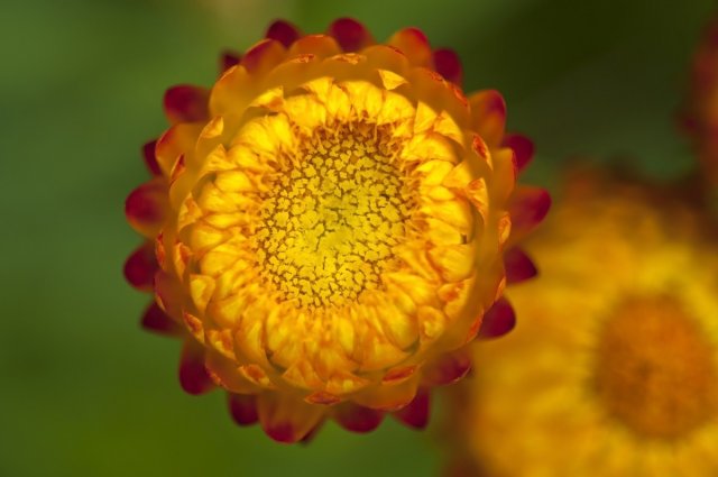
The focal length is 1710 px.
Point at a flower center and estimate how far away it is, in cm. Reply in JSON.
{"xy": [333, 216], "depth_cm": 17.8}
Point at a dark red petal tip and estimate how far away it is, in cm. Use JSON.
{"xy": [194, 370], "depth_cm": 17.5}
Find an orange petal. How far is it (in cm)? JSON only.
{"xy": [287, 416], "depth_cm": 17.5}
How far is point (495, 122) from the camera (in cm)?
17.4
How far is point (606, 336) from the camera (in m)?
0.205
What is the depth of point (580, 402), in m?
0.205
